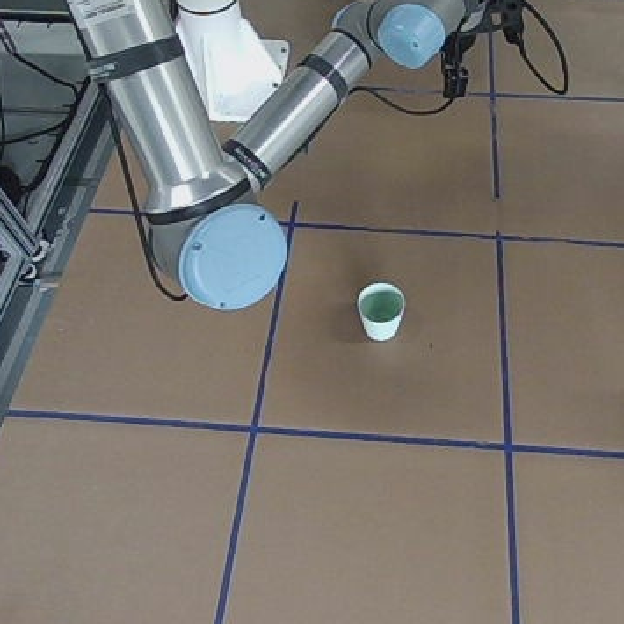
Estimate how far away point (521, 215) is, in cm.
126.8
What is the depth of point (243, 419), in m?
1.03
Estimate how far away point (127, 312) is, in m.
1.15
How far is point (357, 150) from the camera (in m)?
1.37
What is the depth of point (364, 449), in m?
1.00
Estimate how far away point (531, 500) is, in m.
0.96
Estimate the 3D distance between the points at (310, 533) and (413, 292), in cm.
43.5
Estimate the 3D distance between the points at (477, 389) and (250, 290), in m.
0.51
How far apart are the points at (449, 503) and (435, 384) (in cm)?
18.8
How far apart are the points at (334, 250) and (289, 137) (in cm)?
38.8
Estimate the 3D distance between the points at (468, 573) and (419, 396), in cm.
26.7
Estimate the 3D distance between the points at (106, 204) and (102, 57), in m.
0.72
